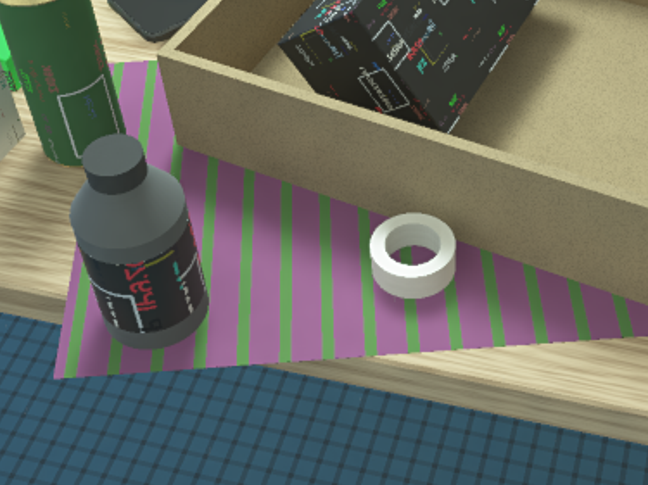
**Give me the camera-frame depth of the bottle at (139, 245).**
61.1 cm

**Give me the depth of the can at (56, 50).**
70.0 cm

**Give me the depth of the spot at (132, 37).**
85.9 cm

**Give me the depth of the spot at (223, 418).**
159.7 cm

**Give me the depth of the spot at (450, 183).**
67.4 cm

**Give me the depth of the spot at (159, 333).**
66.3 cm

